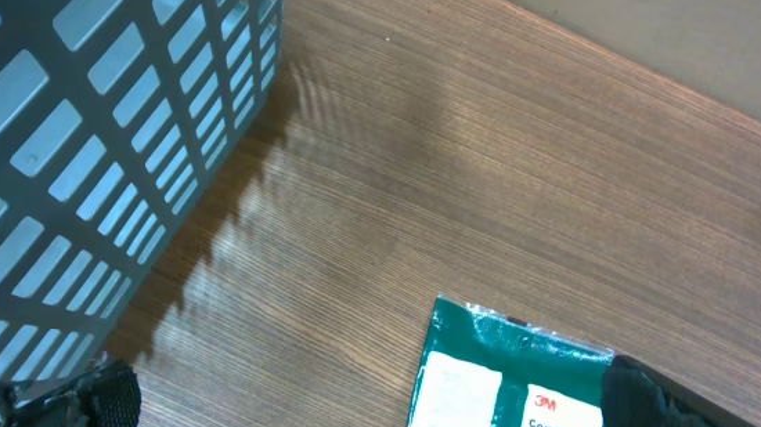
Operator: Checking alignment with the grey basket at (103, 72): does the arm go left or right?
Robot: left
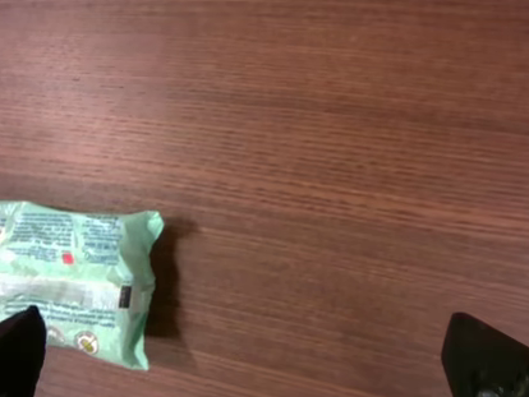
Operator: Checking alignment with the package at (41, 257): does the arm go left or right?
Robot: left
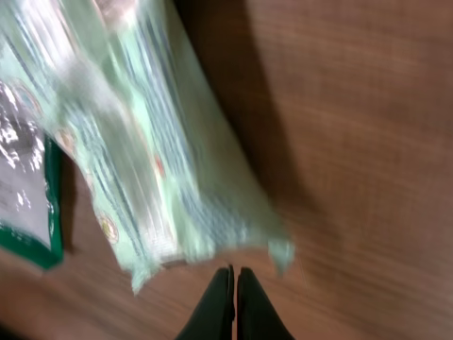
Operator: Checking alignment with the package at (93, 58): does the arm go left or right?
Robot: left
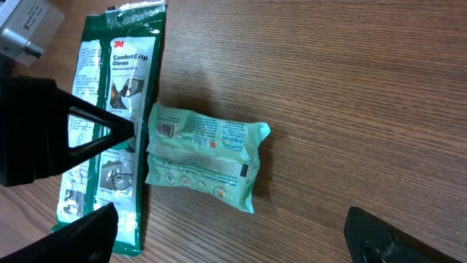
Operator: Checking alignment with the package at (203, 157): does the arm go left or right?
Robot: left
